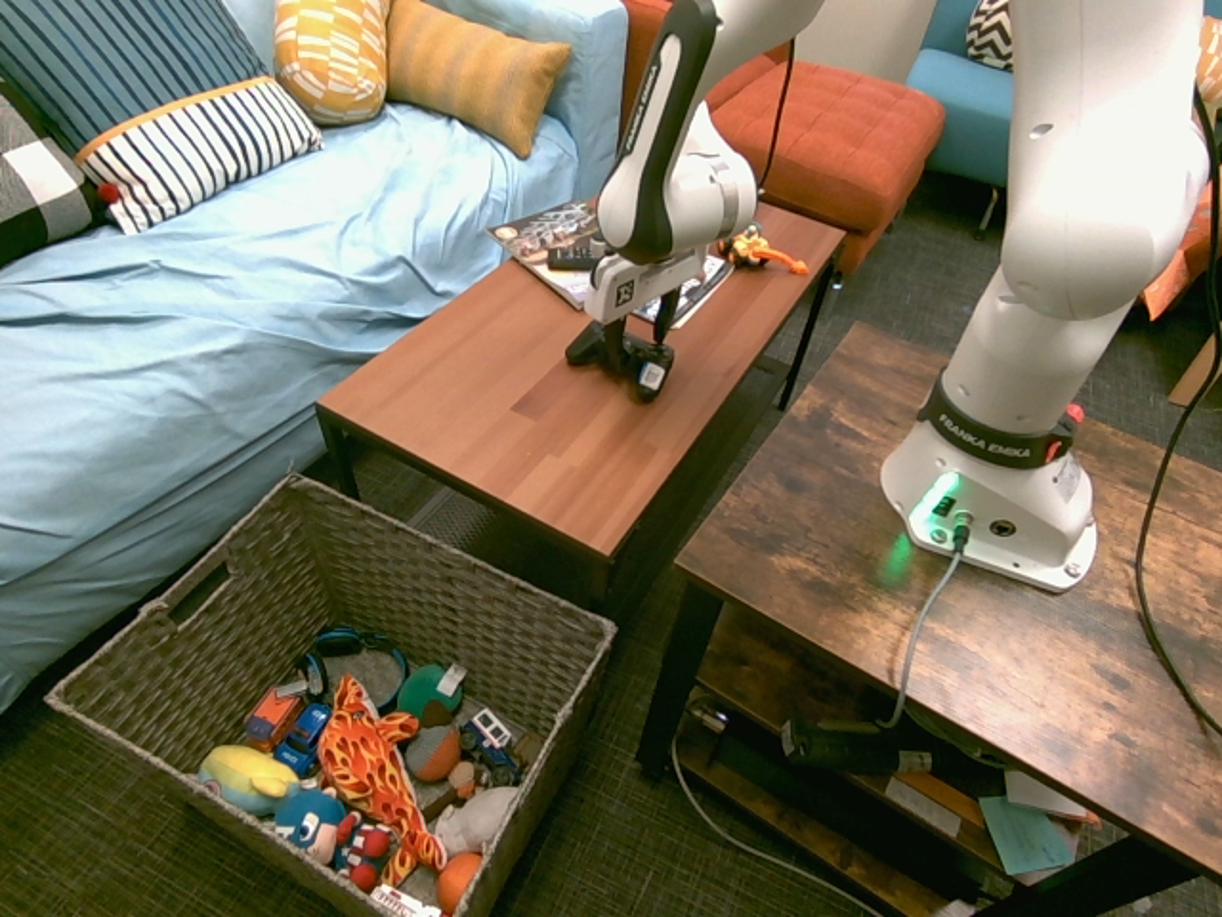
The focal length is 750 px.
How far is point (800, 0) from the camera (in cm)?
62.5
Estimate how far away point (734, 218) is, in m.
0.793
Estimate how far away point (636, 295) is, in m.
0.947
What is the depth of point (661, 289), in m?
0.979
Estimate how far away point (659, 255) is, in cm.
75.7
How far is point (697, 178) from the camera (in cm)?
75.9
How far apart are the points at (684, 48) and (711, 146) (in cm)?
15.2
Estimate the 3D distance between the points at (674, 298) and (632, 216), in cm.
29.4
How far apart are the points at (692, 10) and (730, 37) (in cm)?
3.9
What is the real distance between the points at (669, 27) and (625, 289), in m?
0.324
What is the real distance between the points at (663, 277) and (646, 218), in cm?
23.4
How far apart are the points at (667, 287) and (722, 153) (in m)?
0.225
